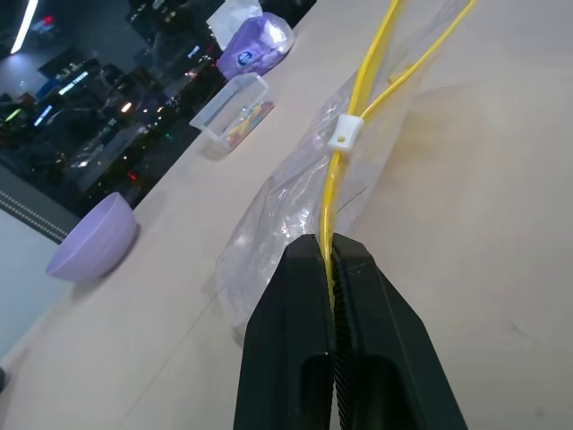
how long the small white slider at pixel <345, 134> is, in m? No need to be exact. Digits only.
0.01
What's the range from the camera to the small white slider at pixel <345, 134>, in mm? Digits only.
93
